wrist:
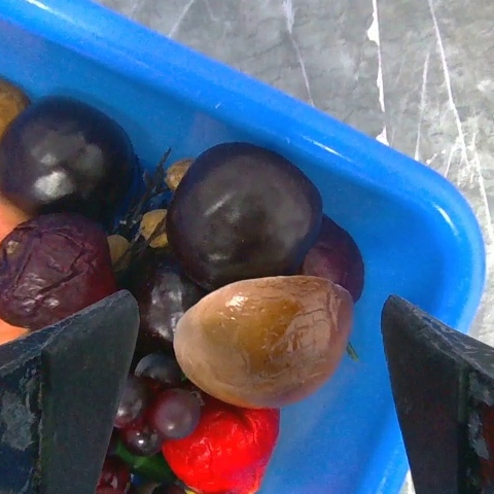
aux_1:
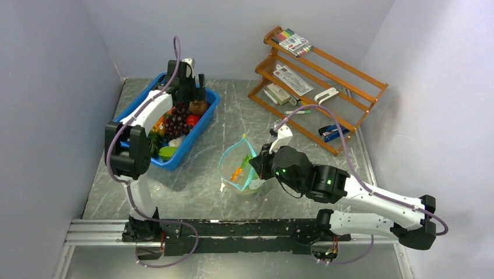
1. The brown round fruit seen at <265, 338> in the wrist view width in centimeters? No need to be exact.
Around 7 cm
